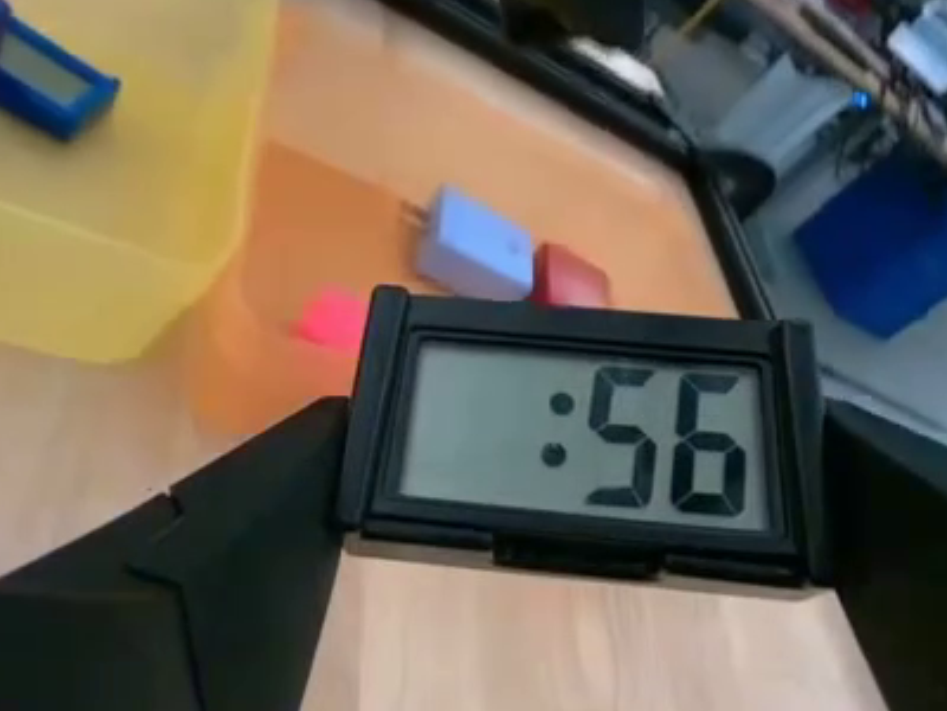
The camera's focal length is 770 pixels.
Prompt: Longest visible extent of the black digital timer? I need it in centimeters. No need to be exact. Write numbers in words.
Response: six centimetres

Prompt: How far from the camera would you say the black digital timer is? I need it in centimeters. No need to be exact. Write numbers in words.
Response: nine centimetres

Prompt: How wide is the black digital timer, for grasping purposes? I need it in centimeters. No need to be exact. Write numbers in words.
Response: three centimetres

